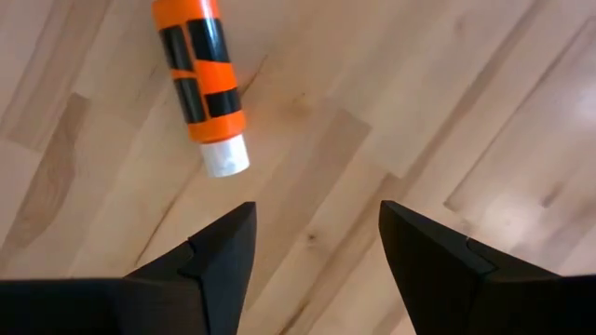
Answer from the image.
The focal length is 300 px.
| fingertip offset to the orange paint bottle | 6 centimeters left / 4 centimeters up / 7 centimeters forward. |
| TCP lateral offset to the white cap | 5 centimeters left. |
